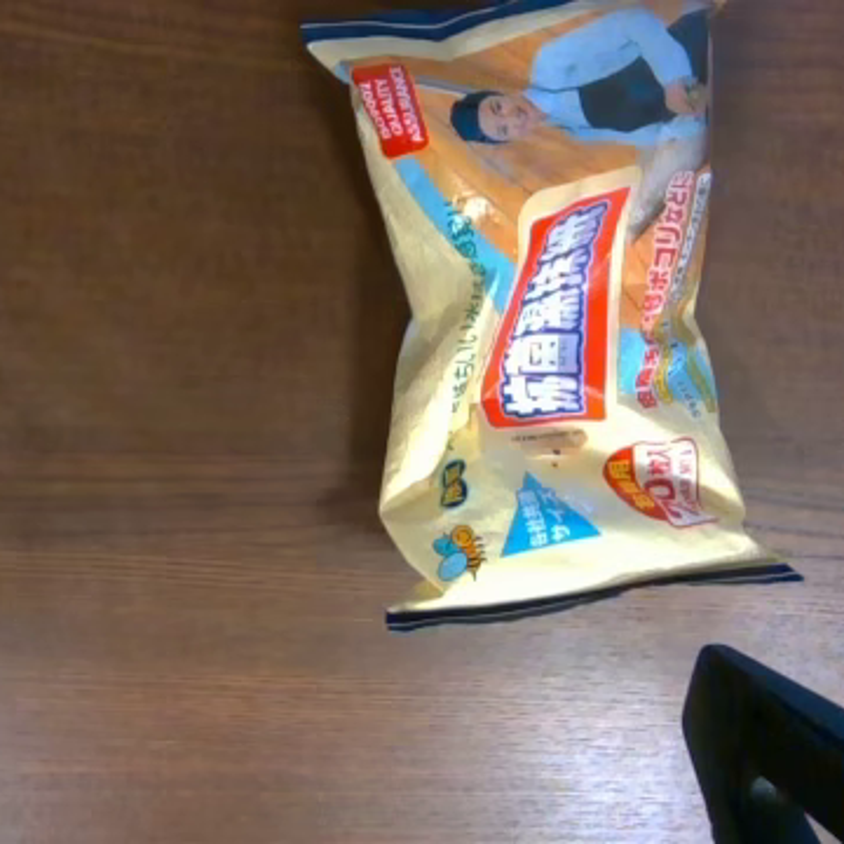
For the snack packet, what's the left/right correction for the gripper?
1: right: 3.2 inches 2: left: 3.2 inches
1: right: 3.2 inches
What is the remaining forward travel for the fingers to reach the snack packet?
1: 3.9 inches 2: 5.8 inches
2: 5.8 inches
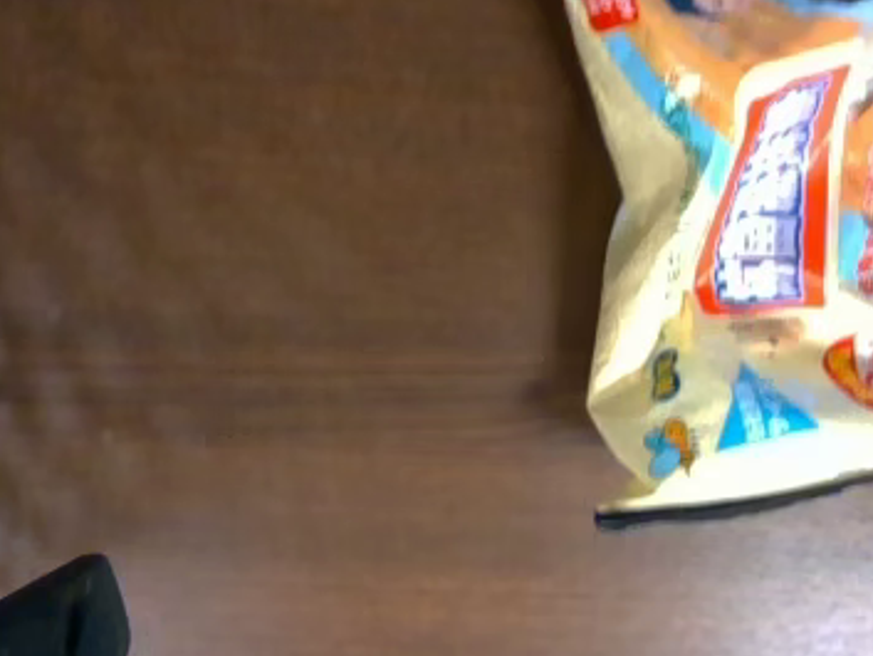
For the snack packet, what's the left/right correction for the gripper?
1: right: 3.2 inches 2: left: 3.2 inches
1: right: 3.2 inches
What is the remaining forward travel for the fingers to reach the snack packet?
1: 36.6 inches 2: 19.8 inches 3: 5.8 inches 4: 10.7 inches
3: 5.8 inches
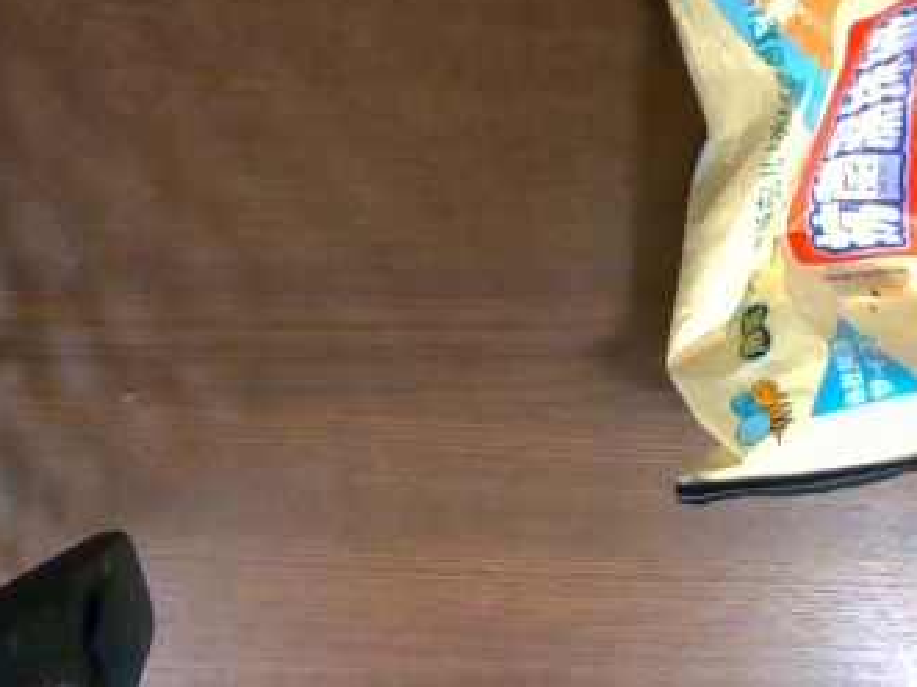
For the snack packet at (879,350), what's the left/right correction for the gripper?
1: left: 3.1 inches 2: right: 3.1 inches
2: right: 3.1 inches
What is the remaining forward travel for the fingers to reach the snack packet at (879,350)?
1: 5.7 inches 2: 3.0 inches
1: 5.7 inches
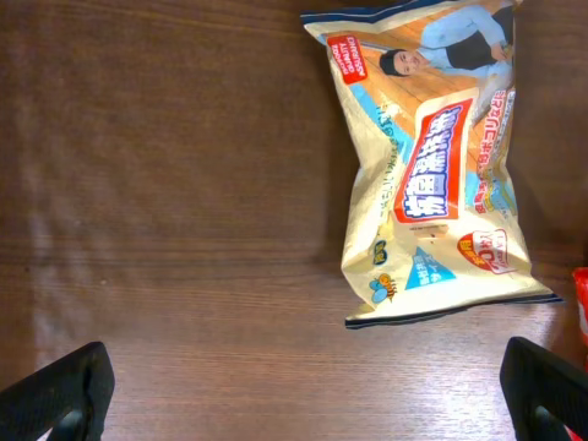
For the snack packet at (435,259), what's the left/right correction for the gripper?
1: left: 3.2 inches 2: right: 3.2 inches
2: right: 3.2 inches
What is the remaining forward travel for the fingers to reach the snack packet at (435,259)?
1: 3.4 inches 2: 5.8 inches
2: 5.8 inches
